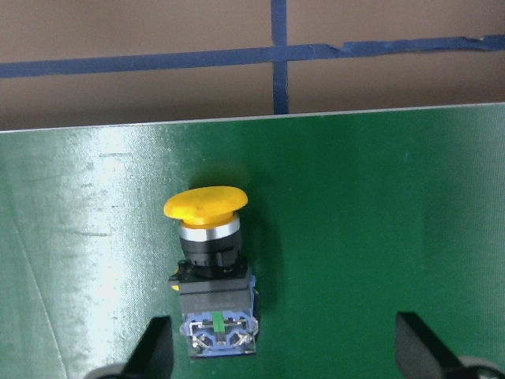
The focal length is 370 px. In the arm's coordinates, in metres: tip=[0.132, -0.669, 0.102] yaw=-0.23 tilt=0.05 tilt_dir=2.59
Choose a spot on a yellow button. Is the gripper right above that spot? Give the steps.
Yellow button: pixel (206, 207)
Spot straight below the gripper: (279, 288)
Offset right in the image ≈ -0.033 m
Offset up in the image ≈ 0.049 m
Image right, in the arm's axes = (cos(yaw), sin(yaw)) = (cos(-0.23), sin(-0.23)) = (0.974, -0.228)
Image up, in the arm's axes = (-sin(yaw), cos(yaw)) = (0.228, 0.974)
Move = offset right × image right + offset up × image up = -0.033 × (0.974, -0.228) + 0.049 × (0.228, 0.974) = (-0.021, 0.055) m
Goal = tip + move = (0.132, -0.669) + (-0.021, 0.055) = (0.111, -0.614) m
Distance to move = √((-0.021)² + 0.055²) = 0.059 m
Lined up (within 0.02 m)? 0.059 ≥ 0.02, so no
